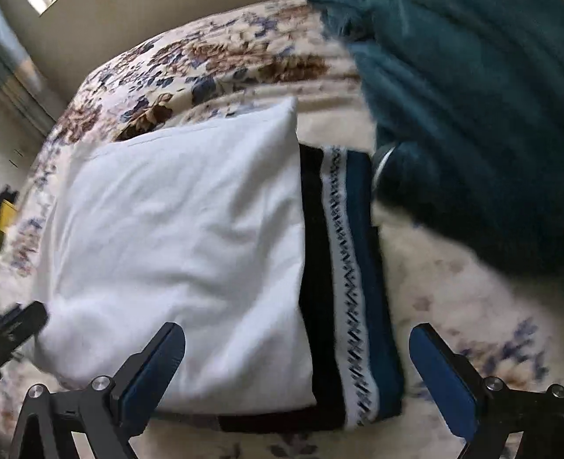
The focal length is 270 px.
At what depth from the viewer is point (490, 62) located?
15.1 centimetres

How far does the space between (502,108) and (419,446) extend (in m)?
0.332

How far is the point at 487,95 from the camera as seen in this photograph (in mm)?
163

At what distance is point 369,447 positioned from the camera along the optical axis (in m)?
0.196

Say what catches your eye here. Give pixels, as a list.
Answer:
- half-hidden dark garment (342, 292)
- white garment (176, 248)

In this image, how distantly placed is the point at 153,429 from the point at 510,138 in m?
0.474

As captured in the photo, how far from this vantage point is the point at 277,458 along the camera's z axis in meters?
0.206

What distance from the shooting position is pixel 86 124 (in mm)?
621

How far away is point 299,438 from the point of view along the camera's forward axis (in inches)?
8.31

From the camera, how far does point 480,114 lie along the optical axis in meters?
0.173

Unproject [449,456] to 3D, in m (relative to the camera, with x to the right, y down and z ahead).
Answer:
(0.176, 0.238, 0.166)

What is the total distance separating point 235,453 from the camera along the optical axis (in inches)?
8.40

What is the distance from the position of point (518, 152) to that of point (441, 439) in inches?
11.28

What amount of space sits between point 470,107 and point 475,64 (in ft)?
0.152

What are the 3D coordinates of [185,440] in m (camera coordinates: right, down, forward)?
(-0.116, 0.237, 0.225)
